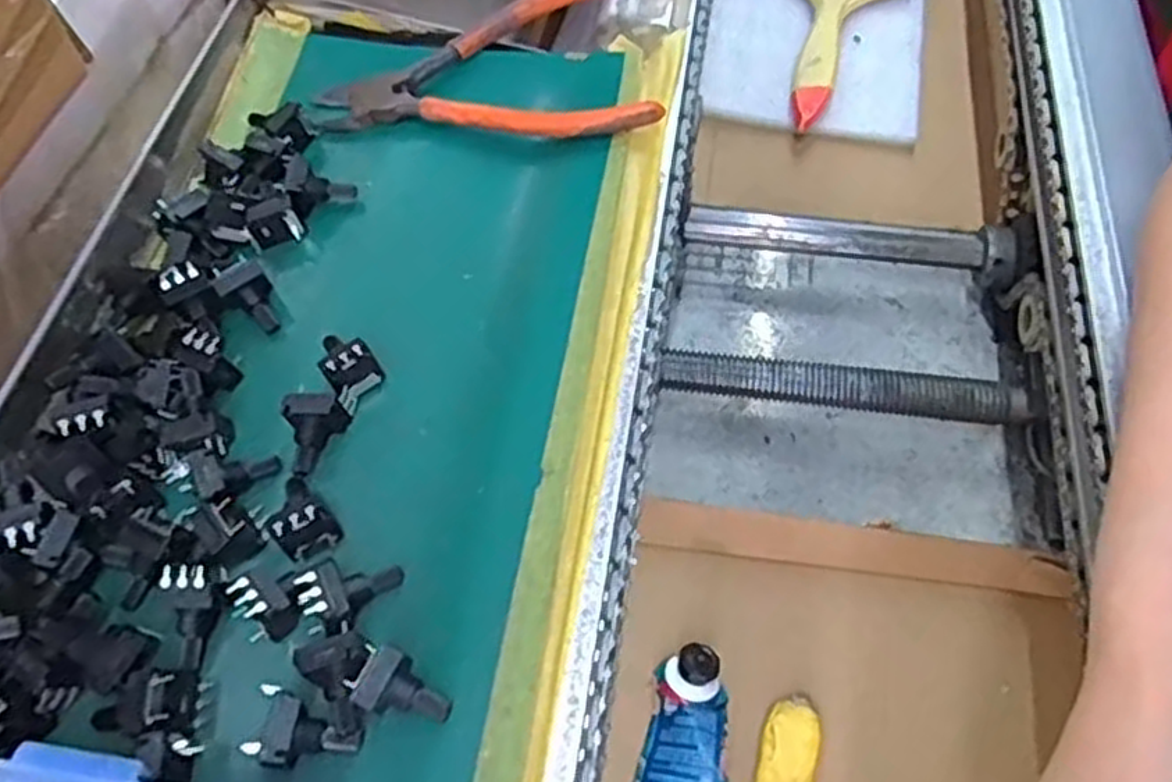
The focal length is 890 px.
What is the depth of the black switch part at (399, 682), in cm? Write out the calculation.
Endpoints: (348, 701), (451, 701)
Actual span: about 3.0 cm
Span in the image = 451 - 348 = 103 px
Depth = focal length * actual span / span in the image = 890 * 3.0 / 103 = 25.9 cm
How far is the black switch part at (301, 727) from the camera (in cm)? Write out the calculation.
Endpoints: (261, 690), (364, 729)
Actual span: about 3.1 cm
Span in the image = sqrt((364 - 261)^2 + (729 - 690)^2) = 110 px
Depth = focal length * actual span / span in the image = 890 * 3.1 / 110 = 25.1 cm
